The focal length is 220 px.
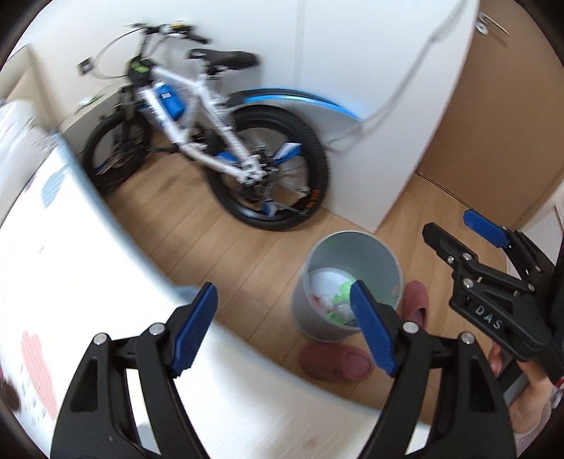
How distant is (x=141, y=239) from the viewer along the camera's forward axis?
0.756 meters

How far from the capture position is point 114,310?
15.0 centimetres

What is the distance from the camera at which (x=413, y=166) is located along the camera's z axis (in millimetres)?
502

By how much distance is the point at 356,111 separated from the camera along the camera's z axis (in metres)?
0.483

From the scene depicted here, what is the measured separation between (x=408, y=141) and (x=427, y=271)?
1.743 feet

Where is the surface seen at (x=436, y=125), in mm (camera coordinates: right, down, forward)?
(362, -247, 376)

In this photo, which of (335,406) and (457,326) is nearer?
(335,406)

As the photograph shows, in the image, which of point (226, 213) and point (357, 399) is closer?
point (357, 399)

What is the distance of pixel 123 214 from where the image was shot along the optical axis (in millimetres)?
819

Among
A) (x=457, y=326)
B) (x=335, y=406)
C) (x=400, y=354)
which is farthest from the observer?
(x=457, y=326)

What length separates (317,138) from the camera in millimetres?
557

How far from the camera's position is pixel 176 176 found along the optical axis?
945 mm

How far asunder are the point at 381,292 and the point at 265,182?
0.442m

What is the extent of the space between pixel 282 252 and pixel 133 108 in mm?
862

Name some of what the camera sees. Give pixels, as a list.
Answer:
- brown door (500, 123)
- grey round trash bin (317, 257)
- bed (71, 282)

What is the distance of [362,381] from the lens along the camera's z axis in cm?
51.8

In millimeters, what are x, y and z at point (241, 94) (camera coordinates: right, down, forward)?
(-118, -374, 508)

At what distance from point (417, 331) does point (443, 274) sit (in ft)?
2.926
